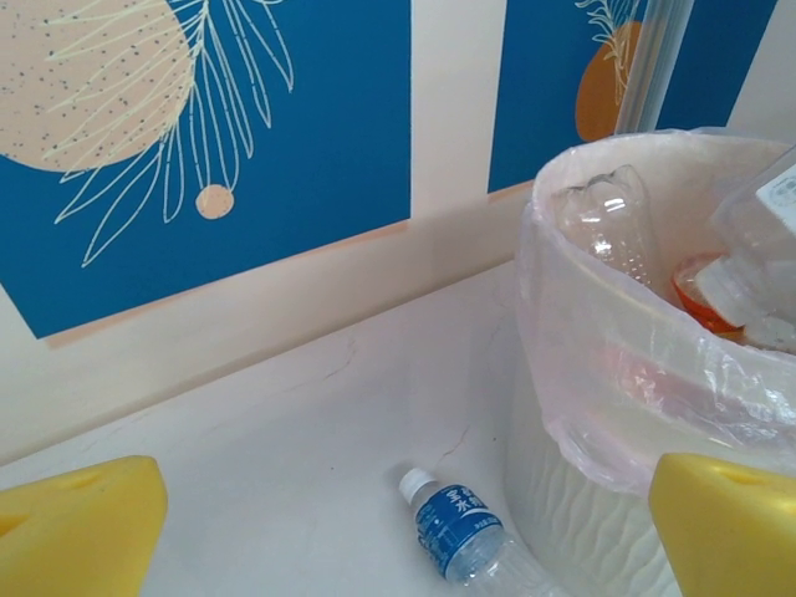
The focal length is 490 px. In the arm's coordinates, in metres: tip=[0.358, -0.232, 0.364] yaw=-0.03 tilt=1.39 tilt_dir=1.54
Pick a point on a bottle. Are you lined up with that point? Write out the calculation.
Bottle: at (465, 540)
Where the gripper would land if lowered straight down: below the image
Error right in the image ~ 0.043 m
Error up in the image ~ 0.136 m
Image right, in the arm's axes = (cos(yaw), sin(yaw)) = (cos(-0.03), sin(-0.03)) = (1.000, -0.030)
Image up, in the arm's axes = (-sin(yaw), cos(yaw)) = (0.030, 1.000)
Move = error right * image right + error up * image up = 0.043 * (1.000, -0.030) + 0.136 * (0.030, 1.000) = (0.047, 0.135) m
New position = tip + move = (0.358, -0.232) + (0.047, 0.135) = (0.405, -0.097) m
Distance to move = sqrt(0.047**2 + 0.135**2) = 0.143 m
Lined up (within 0.02 m)? 0.143 >= 0.02, so no
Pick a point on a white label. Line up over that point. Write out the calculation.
White label: at (777, 195)
Where the gripper would land if lowered straight down: below the image
Error right in the image ~ 0.216 m
Error up in the image ~ 0.208 m
Image right, in the arm's axes = (cos(yaw), sin(yaw)) = (cos(-0.03), sin(-0.03)) = (1.000, -0.030)
Image up, in the arm's axes = (-sin(yaw), cos(yaw)) = (0.030, 1.000)
Move = error right * image right + error up * image up = 0.216 * (1.000, -0.030) + 0.208 * (0.030, 1.000) = (0.222, 0.202) m
New position = tip + move = (0.358, -0.232) + (0.222, 0.202) = (0.580, -0.030) m
Distance to move = sqrt(0.222**2 + 0.202**2) = 0.300 m
Already lined up (within 0.02 m)? 0.300 >= 0.02, so no
